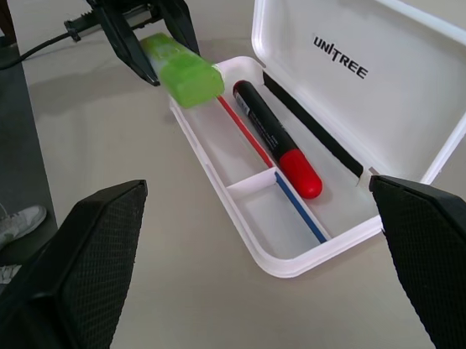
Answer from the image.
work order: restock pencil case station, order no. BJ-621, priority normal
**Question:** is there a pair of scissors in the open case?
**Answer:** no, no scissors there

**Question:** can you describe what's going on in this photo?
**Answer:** an open white case sits on a pale surface with a black marker with a red cap inside it. a black gripper at the top left holds a green block by the case, and two dark gripper fingers frame the bottom of the view. part of a shoe shows at the left edge.

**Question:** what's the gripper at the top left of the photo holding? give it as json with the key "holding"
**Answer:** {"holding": "green block"}

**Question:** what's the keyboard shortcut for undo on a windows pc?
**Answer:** ctrl + z

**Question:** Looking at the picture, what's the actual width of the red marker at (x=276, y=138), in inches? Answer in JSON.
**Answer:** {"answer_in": 0.7}

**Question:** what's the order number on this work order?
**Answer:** the order number is BJ-621.

